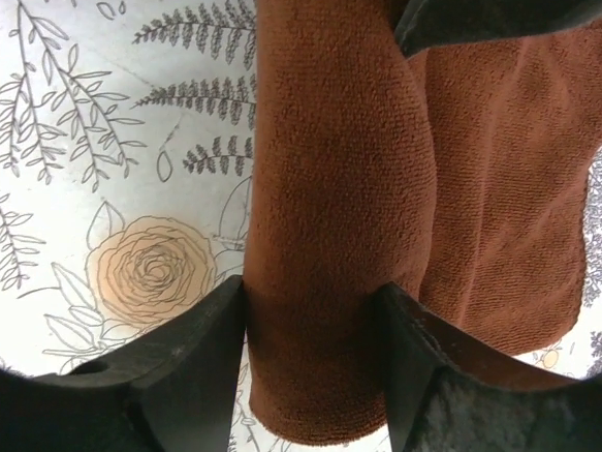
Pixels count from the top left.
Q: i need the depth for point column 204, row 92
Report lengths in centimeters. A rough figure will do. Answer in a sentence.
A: In camera coordinates, point column 204, row 92 has a depth of 14 cm.
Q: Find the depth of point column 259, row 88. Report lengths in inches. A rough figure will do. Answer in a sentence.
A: The distance from the camera to point column 259, row 88 is 5 in.
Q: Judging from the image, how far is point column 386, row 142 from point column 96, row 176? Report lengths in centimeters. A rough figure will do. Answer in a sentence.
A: The actual distance between point column 386, row 142 and point column 96, row 176 is close to 9 cm.
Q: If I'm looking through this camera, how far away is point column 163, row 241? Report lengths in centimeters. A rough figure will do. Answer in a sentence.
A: From where the picture was taken, point column 163, row 241 is about 15 cm away.
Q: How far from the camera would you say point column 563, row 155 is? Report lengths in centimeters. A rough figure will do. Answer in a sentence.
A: Point column 563, row 155 is at a depth of 17 cm.
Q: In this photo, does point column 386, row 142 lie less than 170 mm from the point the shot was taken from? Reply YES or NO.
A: YES
